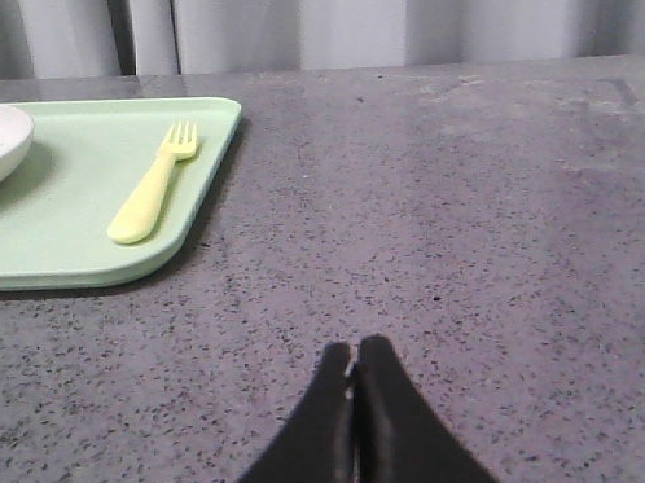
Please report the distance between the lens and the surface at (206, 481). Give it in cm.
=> About 20.1 centimeters
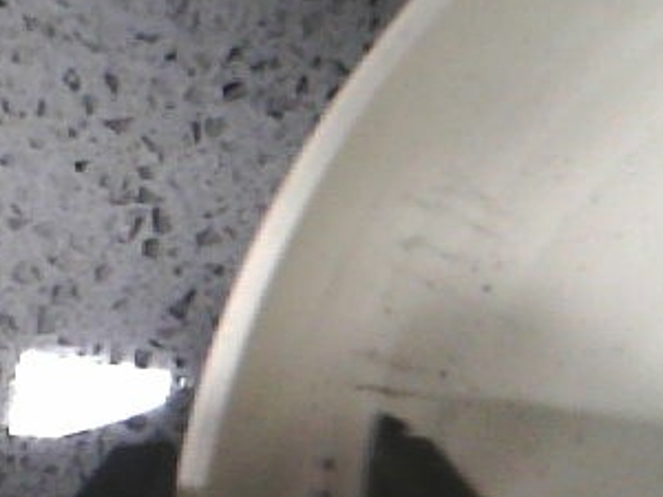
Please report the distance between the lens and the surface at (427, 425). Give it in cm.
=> About 12.7 centimeters
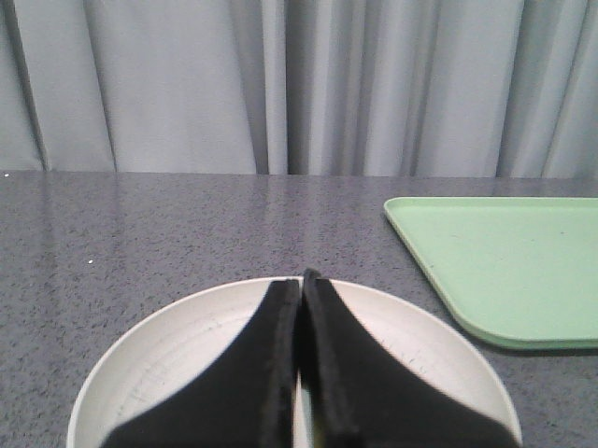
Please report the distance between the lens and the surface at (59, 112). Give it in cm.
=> About 60.5 centimeters
